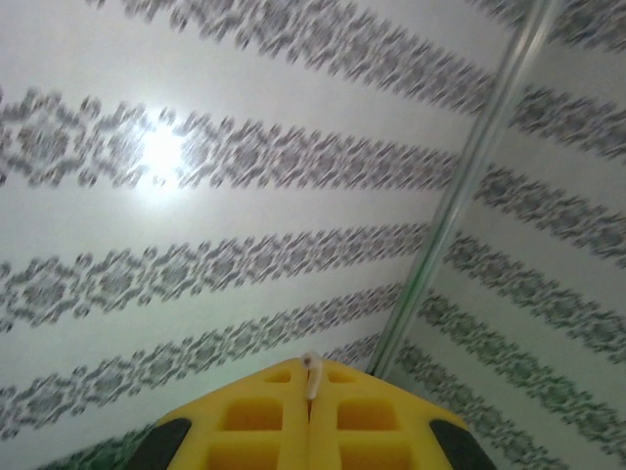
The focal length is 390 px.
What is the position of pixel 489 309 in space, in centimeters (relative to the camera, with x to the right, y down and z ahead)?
(33.6, 13.1, 70.2)

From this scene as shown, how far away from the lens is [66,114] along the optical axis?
281mm

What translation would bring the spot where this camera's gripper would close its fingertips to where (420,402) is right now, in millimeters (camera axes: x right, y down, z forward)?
(20, -4, -23)

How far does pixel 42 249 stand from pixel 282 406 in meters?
0.324

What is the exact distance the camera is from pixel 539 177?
2.035 feet

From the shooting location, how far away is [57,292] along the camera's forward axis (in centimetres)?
33.9

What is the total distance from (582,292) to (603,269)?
45 mm

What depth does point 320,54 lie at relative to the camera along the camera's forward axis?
39.8 cm

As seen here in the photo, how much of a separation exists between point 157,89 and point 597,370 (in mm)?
713

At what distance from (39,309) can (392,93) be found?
0.457m

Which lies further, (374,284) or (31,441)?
(374,284)

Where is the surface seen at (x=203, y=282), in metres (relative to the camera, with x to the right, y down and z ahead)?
(-0.119, 0.051, 0.446)

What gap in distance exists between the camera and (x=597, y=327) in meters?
0.583

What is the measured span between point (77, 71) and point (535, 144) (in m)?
0.638

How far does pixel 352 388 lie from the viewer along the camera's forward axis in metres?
0.075

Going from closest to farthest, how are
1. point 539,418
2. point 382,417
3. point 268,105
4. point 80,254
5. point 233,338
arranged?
point 382,417
point 80,254
point 268,105
point 233,338
point 539,418

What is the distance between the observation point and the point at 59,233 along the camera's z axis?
317 millimetres

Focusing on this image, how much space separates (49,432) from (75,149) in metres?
0.311

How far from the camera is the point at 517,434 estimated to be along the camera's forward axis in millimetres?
684

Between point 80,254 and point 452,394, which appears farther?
point 452,394

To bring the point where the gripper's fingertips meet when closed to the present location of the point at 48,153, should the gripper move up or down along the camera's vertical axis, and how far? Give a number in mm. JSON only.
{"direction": "up", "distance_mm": 98}

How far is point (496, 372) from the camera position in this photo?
27.64 inches

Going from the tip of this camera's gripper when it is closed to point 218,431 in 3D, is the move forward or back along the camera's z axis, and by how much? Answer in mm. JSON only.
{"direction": "back", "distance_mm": 32}

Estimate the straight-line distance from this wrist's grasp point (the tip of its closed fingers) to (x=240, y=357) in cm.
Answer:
49.7

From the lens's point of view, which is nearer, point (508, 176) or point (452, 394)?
point (508, 176)

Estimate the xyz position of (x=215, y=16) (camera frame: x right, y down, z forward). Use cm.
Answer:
(-7.5, -18.3, 31.5)

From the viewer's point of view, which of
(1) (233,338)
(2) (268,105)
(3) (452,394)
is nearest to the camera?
(2) (268,105)
